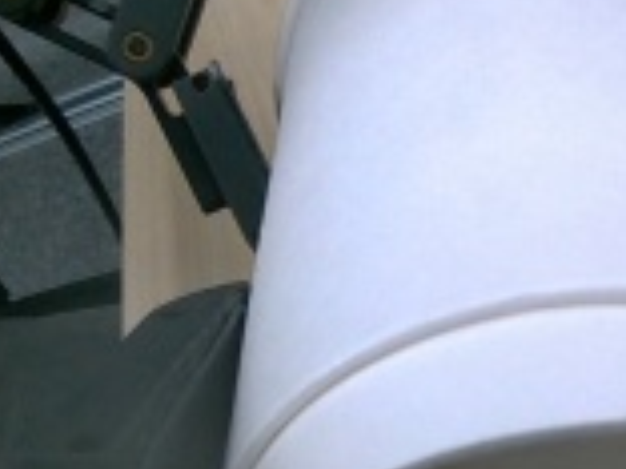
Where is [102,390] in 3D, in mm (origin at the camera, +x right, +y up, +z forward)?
(-17, -13, 78)

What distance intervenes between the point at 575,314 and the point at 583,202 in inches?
0.43

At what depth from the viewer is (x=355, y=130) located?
0.274 feet

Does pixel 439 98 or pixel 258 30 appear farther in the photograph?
pixel 258 30

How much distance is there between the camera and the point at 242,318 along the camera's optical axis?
90 mm

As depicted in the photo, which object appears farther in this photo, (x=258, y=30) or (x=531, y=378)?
(x=258, y=30)

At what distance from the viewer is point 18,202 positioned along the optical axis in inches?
56.49

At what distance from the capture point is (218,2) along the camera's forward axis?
419 millimetres

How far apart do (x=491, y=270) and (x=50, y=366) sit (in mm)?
391

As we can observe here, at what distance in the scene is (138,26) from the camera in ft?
0.481

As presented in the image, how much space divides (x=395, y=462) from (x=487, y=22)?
0.047 metres

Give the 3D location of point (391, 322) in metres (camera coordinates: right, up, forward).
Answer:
(0.006, -0.006, 0.063)

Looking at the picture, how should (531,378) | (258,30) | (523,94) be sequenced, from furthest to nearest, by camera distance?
(258,30), (523,94), (531,378)

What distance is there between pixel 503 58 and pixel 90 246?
4.201ft

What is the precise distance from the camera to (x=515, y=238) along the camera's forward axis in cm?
6.3

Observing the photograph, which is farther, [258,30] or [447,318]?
[258,30]

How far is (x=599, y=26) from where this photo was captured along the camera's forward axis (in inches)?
3.23

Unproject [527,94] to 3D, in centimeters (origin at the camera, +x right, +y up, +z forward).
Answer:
(1.9, 1.2, 7.5)

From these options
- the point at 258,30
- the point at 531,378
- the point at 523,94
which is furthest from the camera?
the point at 258,30

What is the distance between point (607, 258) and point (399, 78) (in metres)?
0.032

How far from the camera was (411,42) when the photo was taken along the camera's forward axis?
8.7 centimetres

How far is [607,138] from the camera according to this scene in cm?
7.0
